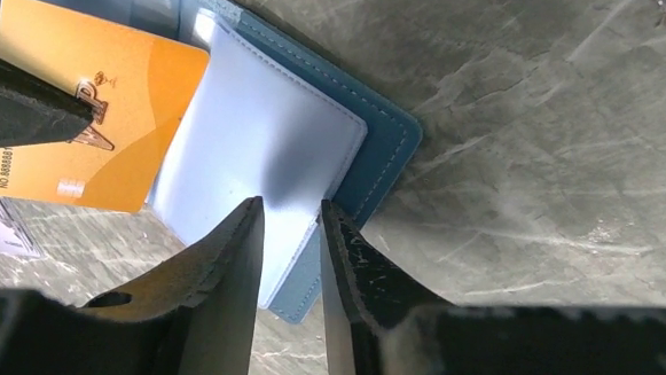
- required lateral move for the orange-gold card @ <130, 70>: Left
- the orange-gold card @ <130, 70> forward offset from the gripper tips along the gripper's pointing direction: 2.9 cm
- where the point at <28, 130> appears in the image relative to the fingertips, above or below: Above
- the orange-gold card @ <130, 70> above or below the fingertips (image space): Above
